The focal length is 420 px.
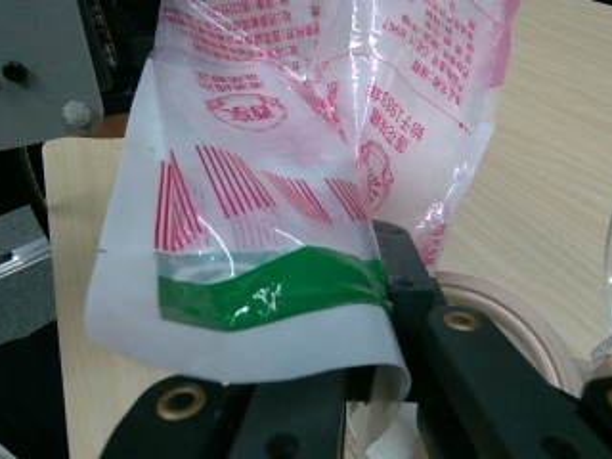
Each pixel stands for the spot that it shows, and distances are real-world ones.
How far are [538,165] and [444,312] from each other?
27.1 cm

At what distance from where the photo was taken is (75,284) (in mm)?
311

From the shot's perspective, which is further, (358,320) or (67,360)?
(67,360)

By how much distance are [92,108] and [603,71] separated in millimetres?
420

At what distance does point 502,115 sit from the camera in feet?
1.115

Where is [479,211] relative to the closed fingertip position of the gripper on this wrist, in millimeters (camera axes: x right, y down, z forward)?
(103, -19, 166)

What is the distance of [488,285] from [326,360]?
0.316ft

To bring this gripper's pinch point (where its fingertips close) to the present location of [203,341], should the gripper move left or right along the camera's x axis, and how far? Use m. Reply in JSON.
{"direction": "left", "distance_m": 0.031}

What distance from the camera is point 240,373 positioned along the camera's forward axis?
6.2 cm

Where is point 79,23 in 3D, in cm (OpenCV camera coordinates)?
(-4.8, -4.4, 9.0)

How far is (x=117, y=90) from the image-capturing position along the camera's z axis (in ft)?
0.496

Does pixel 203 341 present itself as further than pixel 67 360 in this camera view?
No

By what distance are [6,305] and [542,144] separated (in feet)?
4.636

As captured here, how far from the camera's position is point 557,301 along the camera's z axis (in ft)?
0.734

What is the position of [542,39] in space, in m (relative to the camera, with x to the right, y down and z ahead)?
(0.240, -0.194, 0.407)

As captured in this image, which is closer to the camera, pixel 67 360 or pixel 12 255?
pixel 67 360

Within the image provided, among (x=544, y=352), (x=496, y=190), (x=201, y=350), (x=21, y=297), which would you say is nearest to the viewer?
(x=201, y=350)

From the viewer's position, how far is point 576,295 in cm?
22.4

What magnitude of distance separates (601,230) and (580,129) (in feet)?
0.345

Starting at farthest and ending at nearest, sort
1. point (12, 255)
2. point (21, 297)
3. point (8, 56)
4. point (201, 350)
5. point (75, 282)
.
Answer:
point (12, 255), point (21, 297), point (75, 282), point (8, 56), point (201, 350)

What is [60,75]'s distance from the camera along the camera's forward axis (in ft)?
0.305

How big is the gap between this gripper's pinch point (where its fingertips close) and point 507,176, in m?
0.228

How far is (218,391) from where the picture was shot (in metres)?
0.060

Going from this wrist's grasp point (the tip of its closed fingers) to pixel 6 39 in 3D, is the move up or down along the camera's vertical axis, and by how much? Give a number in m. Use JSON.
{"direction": "up", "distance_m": 0.045}

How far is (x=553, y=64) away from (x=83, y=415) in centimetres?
46.3

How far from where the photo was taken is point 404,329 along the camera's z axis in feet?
0.254

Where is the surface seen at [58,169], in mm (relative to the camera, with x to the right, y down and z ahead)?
(-243, -59, 421)
